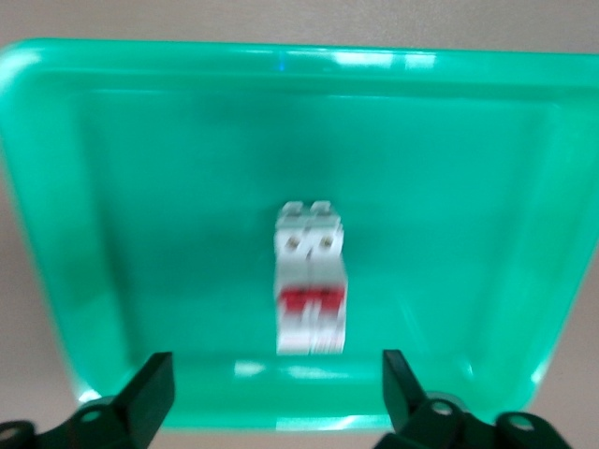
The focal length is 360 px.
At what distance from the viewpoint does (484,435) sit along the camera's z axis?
0.099 metres

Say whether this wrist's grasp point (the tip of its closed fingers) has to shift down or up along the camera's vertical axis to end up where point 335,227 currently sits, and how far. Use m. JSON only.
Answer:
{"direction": "up", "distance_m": 0.059}

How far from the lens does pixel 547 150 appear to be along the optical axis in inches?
8.53

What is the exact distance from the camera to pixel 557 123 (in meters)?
0.208

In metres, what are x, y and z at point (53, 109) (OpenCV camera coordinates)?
(-0.134, -0.063, 0.194)

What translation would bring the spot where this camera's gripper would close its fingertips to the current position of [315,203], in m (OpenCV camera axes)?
(0.020, -0.074, 0.065)

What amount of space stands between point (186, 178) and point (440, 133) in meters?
0.156

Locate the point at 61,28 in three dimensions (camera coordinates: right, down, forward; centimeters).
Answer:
(-12.6, -10.4, 18.8)

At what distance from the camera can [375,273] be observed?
0.255 metres

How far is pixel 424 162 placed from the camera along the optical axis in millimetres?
222

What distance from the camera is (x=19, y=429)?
9.7 centimetres

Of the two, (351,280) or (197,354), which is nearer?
(351,280)

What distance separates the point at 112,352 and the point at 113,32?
215mm

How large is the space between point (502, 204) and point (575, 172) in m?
0.043

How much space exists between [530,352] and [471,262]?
0.073 meters

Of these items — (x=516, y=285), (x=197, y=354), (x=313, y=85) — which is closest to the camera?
(x=313, y=85)

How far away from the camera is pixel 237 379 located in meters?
0.285

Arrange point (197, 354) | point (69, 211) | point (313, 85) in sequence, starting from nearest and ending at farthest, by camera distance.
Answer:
point (313, 85), point (69, 211), point (197, 354)

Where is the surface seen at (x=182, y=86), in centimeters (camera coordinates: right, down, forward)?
(-6.4, -7.6, 19.5)

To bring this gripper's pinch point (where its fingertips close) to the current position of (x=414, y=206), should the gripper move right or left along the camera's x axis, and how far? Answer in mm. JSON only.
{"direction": "right", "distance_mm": 83}

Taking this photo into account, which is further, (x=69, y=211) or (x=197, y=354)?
(x=197, y=354)

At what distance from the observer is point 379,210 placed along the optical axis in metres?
0.235

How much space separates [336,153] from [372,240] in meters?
0.065

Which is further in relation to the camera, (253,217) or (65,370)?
(65,370)

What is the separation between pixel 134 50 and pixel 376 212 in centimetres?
16.2

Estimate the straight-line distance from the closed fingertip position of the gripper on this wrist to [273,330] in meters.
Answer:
0.113

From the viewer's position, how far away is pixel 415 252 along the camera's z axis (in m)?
0.248
